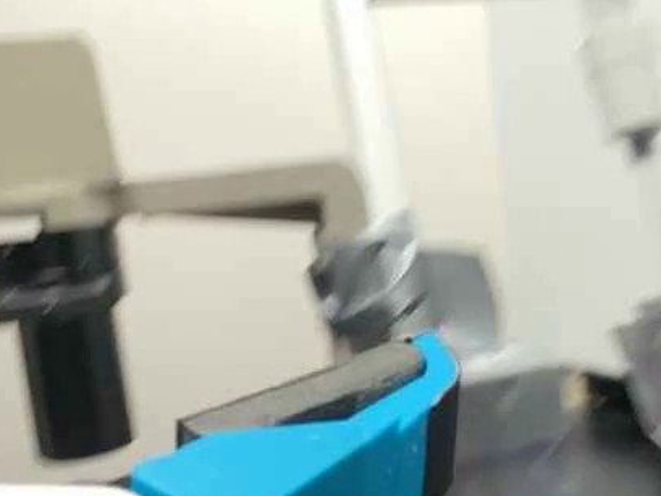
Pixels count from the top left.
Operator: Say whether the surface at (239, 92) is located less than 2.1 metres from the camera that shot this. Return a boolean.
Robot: True
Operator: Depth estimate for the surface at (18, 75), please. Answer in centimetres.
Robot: 32.7
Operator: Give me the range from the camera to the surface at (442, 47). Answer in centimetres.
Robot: 103.6
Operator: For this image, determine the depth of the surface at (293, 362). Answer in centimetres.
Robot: 104.6
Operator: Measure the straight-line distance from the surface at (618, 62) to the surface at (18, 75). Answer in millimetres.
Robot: 287
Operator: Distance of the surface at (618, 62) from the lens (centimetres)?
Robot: 35.6
